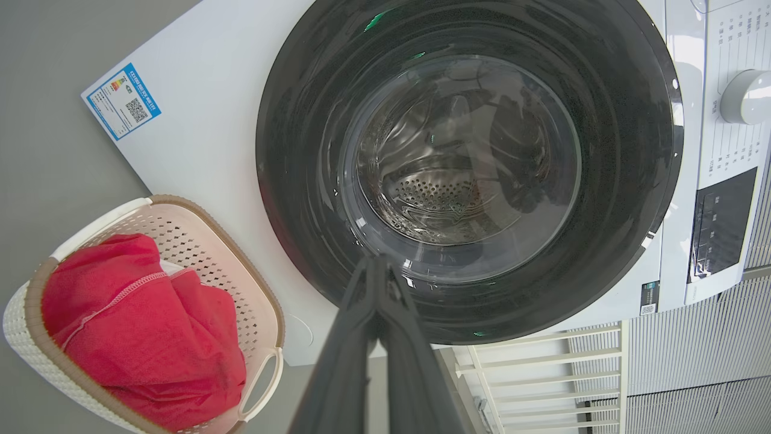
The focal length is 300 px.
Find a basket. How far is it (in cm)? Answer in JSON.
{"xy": [196, 246], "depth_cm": 40.3}
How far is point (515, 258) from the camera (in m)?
0.408
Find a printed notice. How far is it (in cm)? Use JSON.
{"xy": [121, 101], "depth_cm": 37.0}
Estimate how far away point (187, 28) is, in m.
0.316
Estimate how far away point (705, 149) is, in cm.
30.5
